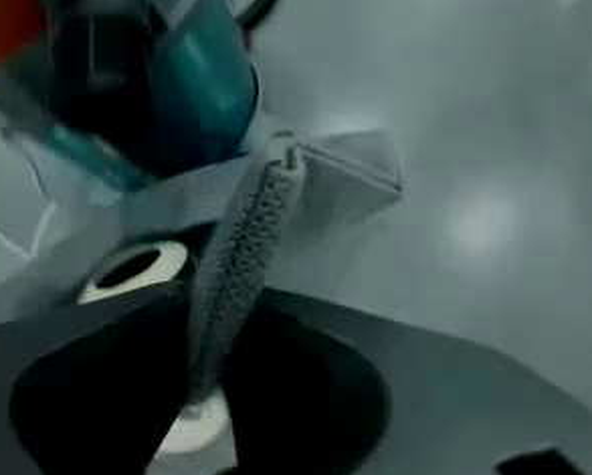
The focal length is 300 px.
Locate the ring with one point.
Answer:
(138, 267)

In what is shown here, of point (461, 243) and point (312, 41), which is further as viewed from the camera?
point (312, 41)

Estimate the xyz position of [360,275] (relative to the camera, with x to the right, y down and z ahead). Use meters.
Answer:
(0.088, 0.053, 0.447)

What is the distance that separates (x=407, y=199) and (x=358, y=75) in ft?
0.741

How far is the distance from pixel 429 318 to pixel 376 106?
1.054ft

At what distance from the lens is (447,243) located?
43.9 centimetres

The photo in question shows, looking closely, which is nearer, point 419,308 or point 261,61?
point 419,308

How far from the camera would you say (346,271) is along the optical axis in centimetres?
45.0

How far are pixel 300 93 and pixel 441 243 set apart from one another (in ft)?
1.061

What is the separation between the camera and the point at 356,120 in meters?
0.481

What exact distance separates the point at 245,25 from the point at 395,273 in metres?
0.526

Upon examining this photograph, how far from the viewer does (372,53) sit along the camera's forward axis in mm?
494

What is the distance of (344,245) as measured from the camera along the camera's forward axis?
45.6cm

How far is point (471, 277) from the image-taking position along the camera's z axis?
16.88 inches

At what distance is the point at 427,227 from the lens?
1.463 ft

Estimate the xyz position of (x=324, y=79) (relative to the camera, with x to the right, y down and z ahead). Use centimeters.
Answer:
(6.1, -26.8, 49.9)

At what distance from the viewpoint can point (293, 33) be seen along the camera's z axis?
1.719 ft

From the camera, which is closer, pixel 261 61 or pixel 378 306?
pixel 378 306
